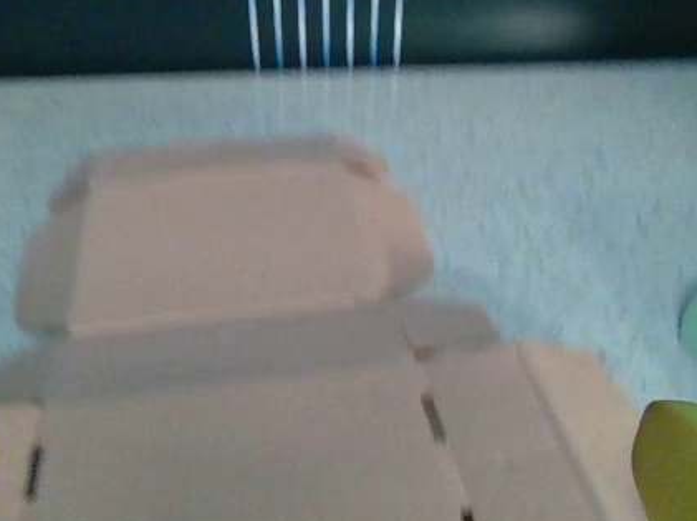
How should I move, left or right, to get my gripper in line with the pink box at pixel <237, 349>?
left
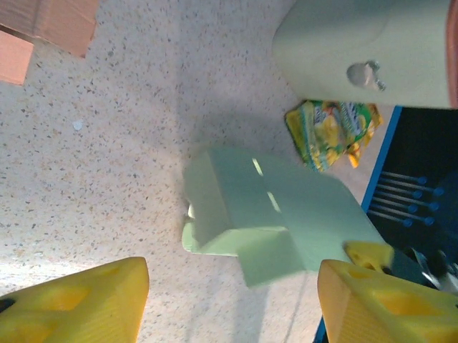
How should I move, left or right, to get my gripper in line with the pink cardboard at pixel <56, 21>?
left
